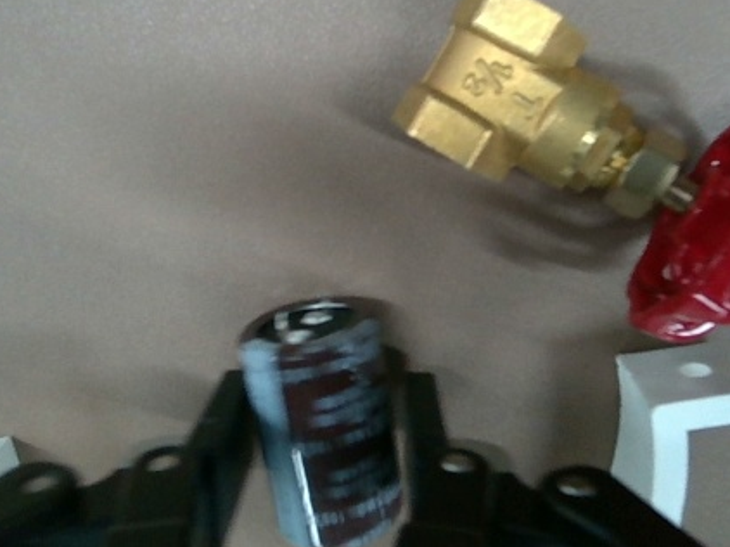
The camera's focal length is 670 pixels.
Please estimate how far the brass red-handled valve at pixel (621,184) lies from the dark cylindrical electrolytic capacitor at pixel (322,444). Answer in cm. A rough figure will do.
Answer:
8 centimeters
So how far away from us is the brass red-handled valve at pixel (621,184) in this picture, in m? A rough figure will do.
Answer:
0.13 meters
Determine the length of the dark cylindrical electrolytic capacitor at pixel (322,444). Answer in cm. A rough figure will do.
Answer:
5 centimeters
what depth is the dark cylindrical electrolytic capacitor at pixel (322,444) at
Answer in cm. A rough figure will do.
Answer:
13 centimeters
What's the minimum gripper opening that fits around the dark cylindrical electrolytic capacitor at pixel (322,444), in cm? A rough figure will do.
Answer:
3 centimeters
